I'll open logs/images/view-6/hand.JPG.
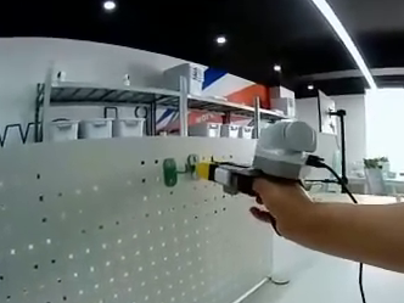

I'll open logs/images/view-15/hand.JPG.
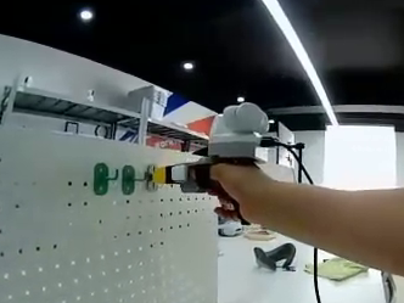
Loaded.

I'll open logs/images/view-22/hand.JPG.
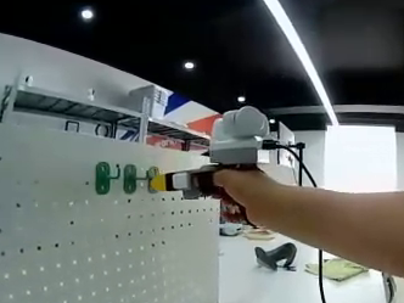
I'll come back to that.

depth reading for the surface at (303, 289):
0.65 meters
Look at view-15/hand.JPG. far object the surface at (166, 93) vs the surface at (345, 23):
the surface at (166, 93)
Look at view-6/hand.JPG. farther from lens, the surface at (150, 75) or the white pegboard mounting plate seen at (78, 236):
the surface at (150, 75)
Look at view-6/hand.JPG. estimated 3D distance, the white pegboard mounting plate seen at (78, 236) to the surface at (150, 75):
3.26 meters
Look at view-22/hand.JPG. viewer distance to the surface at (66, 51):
2.58 meters
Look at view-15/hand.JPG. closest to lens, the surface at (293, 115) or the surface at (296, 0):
the surface at (296, 0)
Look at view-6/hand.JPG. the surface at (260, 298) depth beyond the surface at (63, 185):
0.23 meters
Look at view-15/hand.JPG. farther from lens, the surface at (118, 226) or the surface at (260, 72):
the surface at (260, 72)
